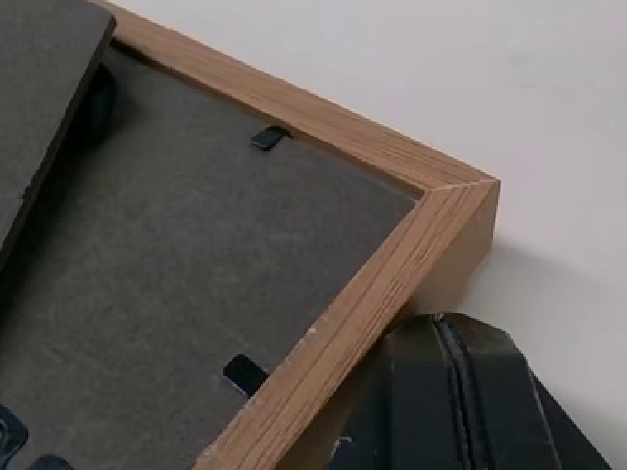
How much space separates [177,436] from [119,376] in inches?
0.51

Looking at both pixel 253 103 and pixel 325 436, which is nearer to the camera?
pixel 325 436

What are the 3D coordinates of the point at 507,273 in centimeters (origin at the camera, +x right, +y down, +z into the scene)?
(3.7, 0.7, 12.1)

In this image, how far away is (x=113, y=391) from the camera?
8.9cm

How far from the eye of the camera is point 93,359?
0.304 feet

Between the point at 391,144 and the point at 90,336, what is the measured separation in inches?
2.17

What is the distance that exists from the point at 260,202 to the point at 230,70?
34mm

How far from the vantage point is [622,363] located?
107 millimetres

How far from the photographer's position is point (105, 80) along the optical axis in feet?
0.40

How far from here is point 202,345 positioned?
0.301ft

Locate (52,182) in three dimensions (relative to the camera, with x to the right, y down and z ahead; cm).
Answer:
(-4.4, -0.9, 11.7)

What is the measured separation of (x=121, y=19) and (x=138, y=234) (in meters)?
0.06

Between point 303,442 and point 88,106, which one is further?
point 88,106

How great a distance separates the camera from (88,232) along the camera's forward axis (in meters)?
0.11

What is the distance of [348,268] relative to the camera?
9.6cm

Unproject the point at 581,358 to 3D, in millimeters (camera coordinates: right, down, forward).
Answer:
(46, 21, 108)

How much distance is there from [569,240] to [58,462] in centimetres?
9.5

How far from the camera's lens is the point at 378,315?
89 millimetres

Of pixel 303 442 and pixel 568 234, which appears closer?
pixel 303 442

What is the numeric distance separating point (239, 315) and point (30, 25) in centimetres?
7.4

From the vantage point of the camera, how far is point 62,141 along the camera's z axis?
4.45 inches
